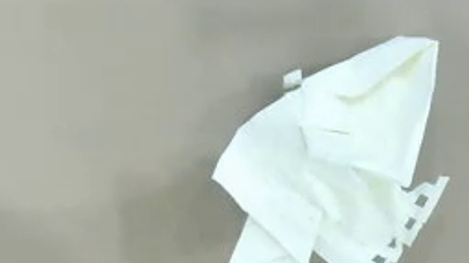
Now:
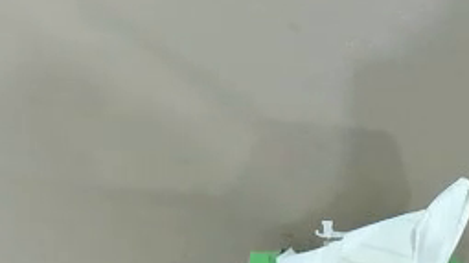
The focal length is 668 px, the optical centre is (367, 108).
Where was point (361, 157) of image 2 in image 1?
[317, 26]
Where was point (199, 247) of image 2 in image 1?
[210, 119]
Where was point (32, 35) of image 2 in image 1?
out of view
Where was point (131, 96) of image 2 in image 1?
[153, 15]
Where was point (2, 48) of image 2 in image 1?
[48, 1]
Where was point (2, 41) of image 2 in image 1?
out of view
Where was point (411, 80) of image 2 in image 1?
out of view
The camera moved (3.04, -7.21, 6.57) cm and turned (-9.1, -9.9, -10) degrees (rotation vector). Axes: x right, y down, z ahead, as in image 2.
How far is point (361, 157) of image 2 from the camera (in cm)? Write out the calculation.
Same point in image 1: (317, 26)
Lens distortion: small
Corrected for the turn = (317, 26) rotated by (9.1, 9.9, 10) degrees = (458, -83)
Parallax in y = -83 - 157 = -240 px
Pixels from centre = -83 - 108 = -191 px
Depth = (focal length · move down - pixels from centre · move ahead) / parallax = (668 · (-7.21) - (-191) · 6.57) / (-240) = (-4816.28 - (-1254.87)) / (-240) = -3561.41 / (-240) = 14.8 cm
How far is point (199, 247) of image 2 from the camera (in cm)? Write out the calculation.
Same point in image 1: (210, 119)
Lens distortion: too large to triangulate
Depth by eye ≈ 15.9 cm
